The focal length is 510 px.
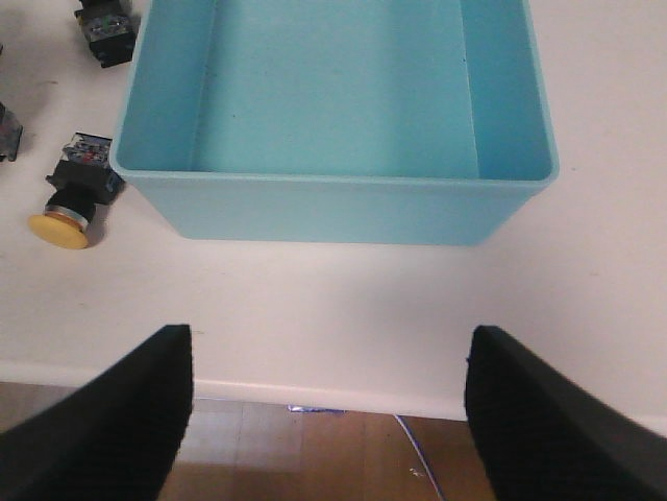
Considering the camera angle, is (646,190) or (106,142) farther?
(646,190)

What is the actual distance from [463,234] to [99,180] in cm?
24.7

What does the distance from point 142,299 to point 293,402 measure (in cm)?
12.2

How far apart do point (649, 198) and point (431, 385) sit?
0.220 m

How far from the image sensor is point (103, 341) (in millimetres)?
332

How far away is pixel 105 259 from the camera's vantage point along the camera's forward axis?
1.167 ft

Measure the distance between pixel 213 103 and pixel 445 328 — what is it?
9.68 inches

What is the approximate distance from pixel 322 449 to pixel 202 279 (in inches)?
30.47

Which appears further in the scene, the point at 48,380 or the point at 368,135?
the point at 368,135

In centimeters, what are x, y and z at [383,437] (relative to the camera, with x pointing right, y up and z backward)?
(10.5, -39.6, -102.6)

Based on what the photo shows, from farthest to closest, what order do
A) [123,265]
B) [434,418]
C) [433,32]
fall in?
1. [433,32]
2. [123,265]
3. [434,418]

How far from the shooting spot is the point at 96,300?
34.4cm

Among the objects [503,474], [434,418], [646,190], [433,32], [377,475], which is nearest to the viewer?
[503,474]

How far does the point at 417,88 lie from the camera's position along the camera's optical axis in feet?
1.371

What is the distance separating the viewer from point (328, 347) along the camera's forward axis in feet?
1.098

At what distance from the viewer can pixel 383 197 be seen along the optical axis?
28.7 cm

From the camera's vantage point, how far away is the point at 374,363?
0.331 metres

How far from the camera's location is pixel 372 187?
10.84 inches

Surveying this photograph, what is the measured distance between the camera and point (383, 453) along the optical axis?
1.015 meters

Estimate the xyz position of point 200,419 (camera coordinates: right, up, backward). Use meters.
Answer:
(-0.259, -0.362, -1.034)

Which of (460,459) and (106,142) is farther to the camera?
(460,459)

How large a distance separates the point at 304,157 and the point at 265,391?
17.2cm

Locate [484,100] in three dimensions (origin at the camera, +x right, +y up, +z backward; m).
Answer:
(0.115, 0.102, -0.385)
